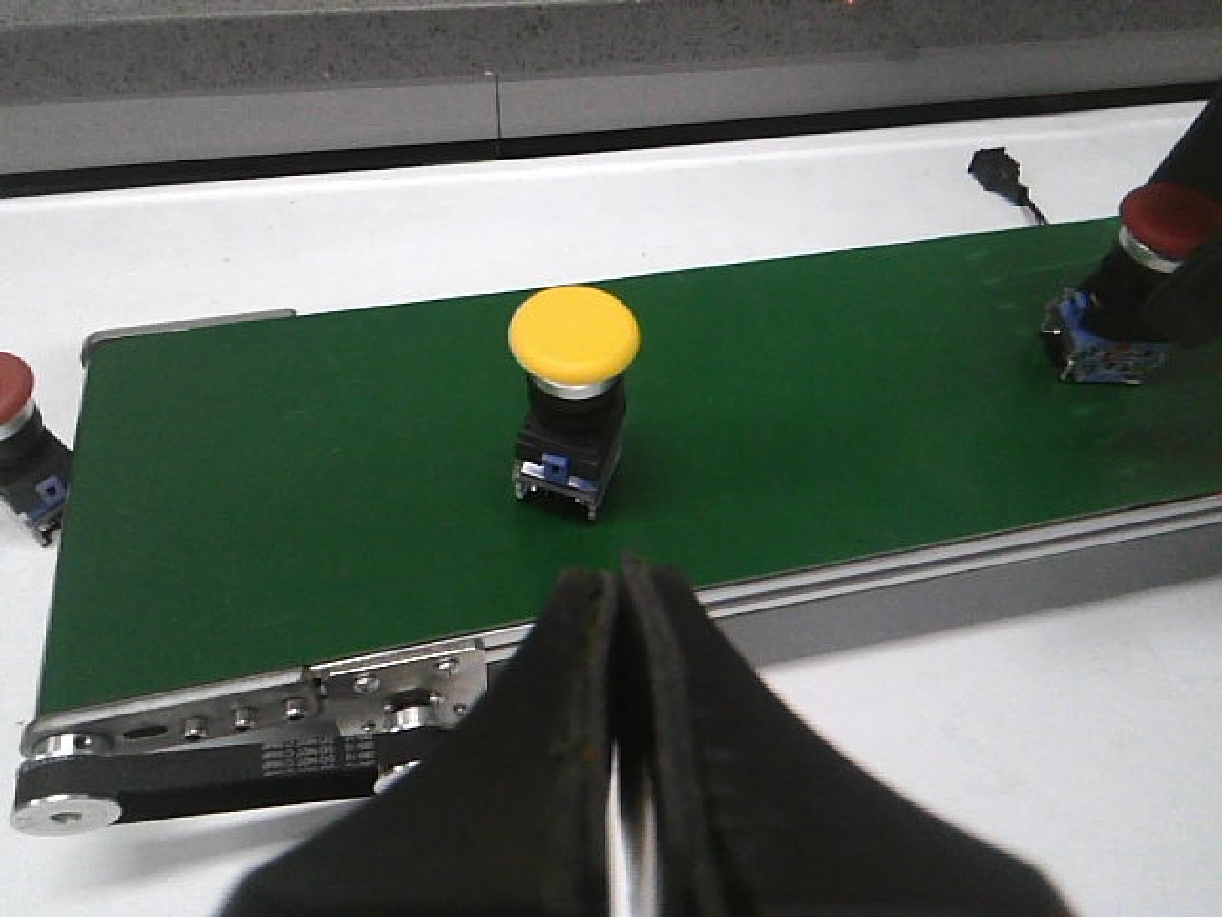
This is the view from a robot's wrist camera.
If we want the red button located at <14, 373> and the yellow button located at <575, 335> less likely to touch, which way should the yellow button located at <575, 335> be nudged sideways in the picture, left or right?
Answer: Right
Which direction, left or right, in the image should the yellow button located at <575, 335> be carried to place it onto the red button located at <14, 373>?
Answer: Left
